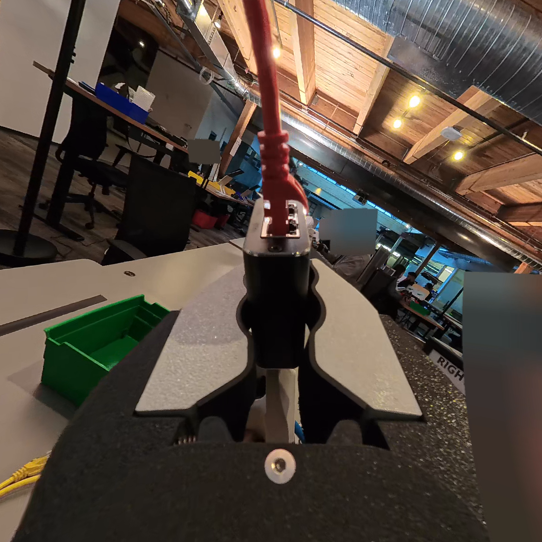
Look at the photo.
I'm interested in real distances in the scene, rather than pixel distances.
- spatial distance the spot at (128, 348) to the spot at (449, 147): 219.6 in
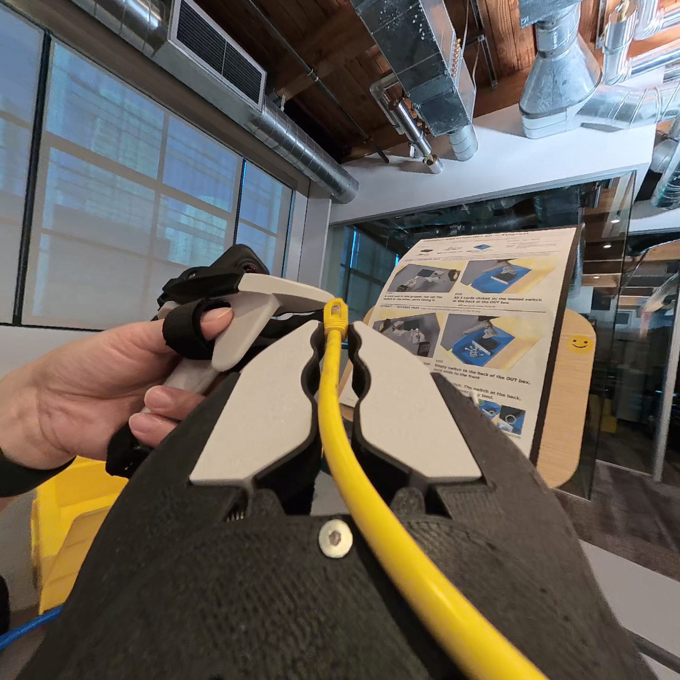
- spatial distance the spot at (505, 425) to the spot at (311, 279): 138.2 in
